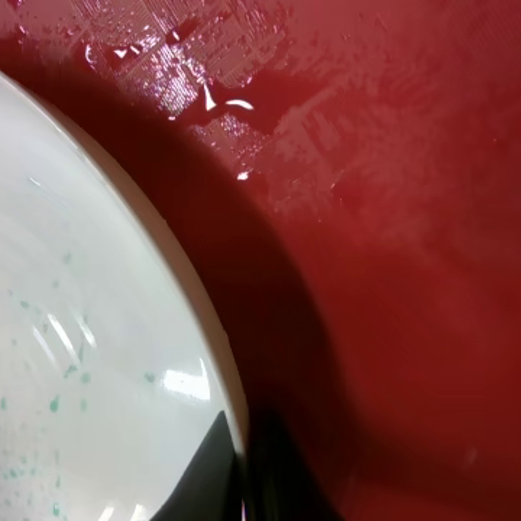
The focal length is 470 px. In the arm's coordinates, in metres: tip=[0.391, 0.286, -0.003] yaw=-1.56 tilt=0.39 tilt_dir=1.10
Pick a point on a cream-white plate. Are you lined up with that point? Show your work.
Cream-white plate: at (16, 384)
Spot straight below the gripper: (256, 416)
Gap right in the picture: about -0.066 m
Gap up in the picture: about -0.004 m
Picture right, in the arm's axes = (cos(yaw), sin(yaw)) = (cos(-1.56), sin(-1.56)) = (0.011, -1.000)
Picture up, in the arm's axes = (-sin(yaw), cos(yaw)) = (1.000, 0.011)
Move = gap right * picture right + gap up * picture up = -0.066 * (0.011, -1.000) + (-0.004) * (1.000, 0.011) = (-0.005, 0.066) m
New position = tip + move = (0.391, 0.286) + (-0.005, 0.066) = (0.386, 0.352) m
Length of the move = sqrt((-0.005)^2 + 0.066^2) = 0.066 m
Lined up (within 0.02 m)? 0.066 >= 0.02, so no
